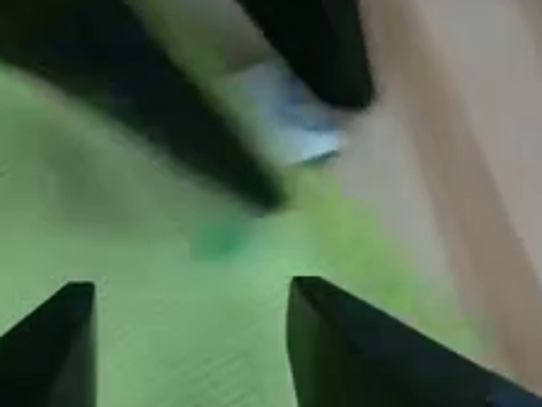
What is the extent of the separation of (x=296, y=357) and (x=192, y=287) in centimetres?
4.1

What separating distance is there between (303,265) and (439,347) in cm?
5.4

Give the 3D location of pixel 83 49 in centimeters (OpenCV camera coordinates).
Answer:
(-2.7, -2.2, 10.8)

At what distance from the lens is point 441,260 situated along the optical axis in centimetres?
13.7

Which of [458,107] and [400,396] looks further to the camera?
[458,107]

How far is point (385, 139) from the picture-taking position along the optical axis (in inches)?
5.66

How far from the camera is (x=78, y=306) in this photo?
9.2 centimetres

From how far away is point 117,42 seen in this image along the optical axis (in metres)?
0.112

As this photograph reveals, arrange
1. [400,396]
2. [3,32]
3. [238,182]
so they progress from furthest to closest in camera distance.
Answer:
[238,182]
[3,32]
[400,396]

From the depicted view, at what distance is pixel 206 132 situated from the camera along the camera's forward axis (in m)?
0.125

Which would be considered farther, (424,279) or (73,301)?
(424,279)

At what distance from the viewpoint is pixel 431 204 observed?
0.140 meters

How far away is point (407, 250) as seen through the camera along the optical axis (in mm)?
138

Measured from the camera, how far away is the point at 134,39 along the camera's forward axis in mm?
114

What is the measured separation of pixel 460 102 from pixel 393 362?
2.88 inches

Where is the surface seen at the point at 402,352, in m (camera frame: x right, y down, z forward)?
(0.013, 0.015, 0.085)

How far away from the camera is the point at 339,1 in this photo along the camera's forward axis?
13.3 centimetres

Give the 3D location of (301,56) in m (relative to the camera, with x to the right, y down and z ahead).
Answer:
(0.005, -0.025, 0.139)

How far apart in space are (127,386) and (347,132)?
6.0 cm

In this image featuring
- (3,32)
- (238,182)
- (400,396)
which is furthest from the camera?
(238,182)

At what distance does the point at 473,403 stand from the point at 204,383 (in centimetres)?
7.0

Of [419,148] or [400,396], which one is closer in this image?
[400,396]

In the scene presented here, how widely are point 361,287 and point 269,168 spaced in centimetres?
2.6
